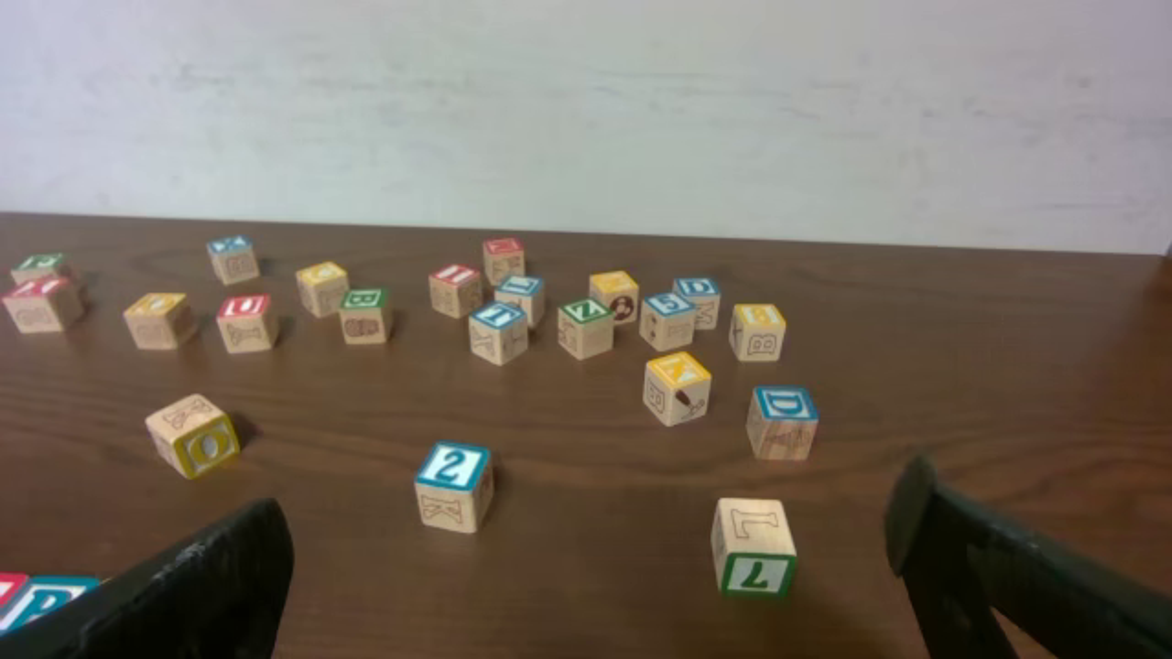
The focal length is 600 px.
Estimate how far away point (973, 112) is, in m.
0.53
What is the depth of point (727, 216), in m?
0.59
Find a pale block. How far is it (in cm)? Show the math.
Location: (759, 321)
Edges: (757, 304), (757, 361)
Span in the image = 361 - 304 = 57 px
Real span: about 4.0 cm
Depth = focal length * real span / span in the image = 600 * 4.0 / 57 = 42.1 cm
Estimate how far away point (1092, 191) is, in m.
0.56
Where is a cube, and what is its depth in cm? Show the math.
Location: (678, 381)
Edges: (645, 396), (711, 380)
Span in the image = sqrt((711 - 645)^2 + (396 - 380)^2) = 68 px
Real span: about 4.2 cm
Depth = focal length * real span / span in the image = 600 * 4.2 / 68 = 37.1 cm
